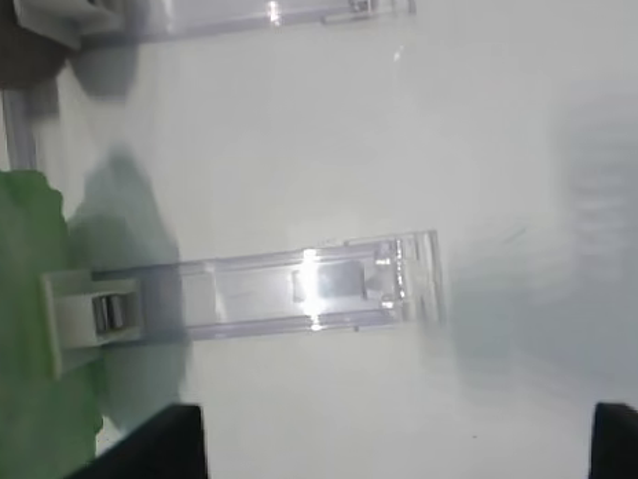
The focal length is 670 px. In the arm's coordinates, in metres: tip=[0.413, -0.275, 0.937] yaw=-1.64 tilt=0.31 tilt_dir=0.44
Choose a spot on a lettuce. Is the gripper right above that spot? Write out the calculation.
Lettuce: at (4, 331)
Spot straight below the gripper: (452, 329)
Offset right in the image ≈ -0.141 m
Offset up in the image ≈ 0.006 m
Image right, in the arm's axes = (cos(yaw), sin(yaw)) = (cos(-1.64), sin(-1.64)) = (-0.069, -0.998)
Image up, in the arm's axes = (-sin(yaw), cos(yaw)) = (0.998, -0.069)
Move = offset right · image right + offset up · image up = -0.141 · (-0.069, -0.998) + 0.006 · (0.998, -0.069) = (0.016, 0.140) m
New position = tip + move = (0.413, -0.275) + (0.016, 0.140) = (0.429, -0.135) m
Length of the move = √(0.016² + 0.140²) = 0.141 m
Lined up (within 0.02 m)? 0.141 ≥ 0.02, so no
